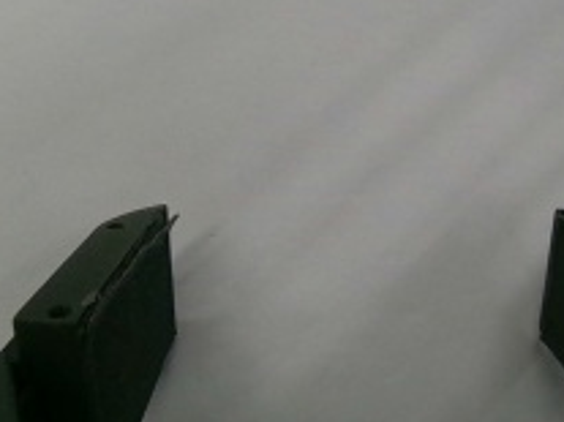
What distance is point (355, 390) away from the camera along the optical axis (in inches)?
4.04

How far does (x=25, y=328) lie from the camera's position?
0.214 feet

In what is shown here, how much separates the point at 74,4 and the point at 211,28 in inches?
1.23

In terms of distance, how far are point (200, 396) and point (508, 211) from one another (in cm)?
6.9

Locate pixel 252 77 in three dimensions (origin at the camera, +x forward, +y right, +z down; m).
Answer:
(0.127, -0.006, -0.029)

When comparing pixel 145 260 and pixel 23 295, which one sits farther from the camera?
pixel 23 295

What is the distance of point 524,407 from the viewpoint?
102 mm

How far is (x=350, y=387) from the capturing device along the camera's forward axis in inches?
4.05

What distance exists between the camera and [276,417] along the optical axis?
101 mm

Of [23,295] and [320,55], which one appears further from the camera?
[320,55]

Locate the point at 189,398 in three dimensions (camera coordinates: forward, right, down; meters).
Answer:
(0.102, -0.016, 0.032)

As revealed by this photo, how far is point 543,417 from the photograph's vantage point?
101mm

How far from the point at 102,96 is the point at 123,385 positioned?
71mm

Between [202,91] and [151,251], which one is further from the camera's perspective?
[202,91]

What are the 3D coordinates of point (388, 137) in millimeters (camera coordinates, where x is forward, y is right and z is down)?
(122, 22, -15)

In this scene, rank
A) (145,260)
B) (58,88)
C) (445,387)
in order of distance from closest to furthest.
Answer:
(145,260)
(445,387)
(58,88)

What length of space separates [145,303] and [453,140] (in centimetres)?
7.3

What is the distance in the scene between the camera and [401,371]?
4.09 inches

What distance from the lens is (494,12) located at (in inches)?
5.31

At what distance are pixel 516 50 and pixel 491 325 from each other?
2.51 inches

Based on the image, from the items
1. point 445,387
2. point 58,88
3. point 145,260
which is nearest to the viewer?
point 145,260

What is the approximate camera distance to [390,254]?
0.112 metres

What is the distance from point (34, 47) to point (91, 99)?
0.062 ft
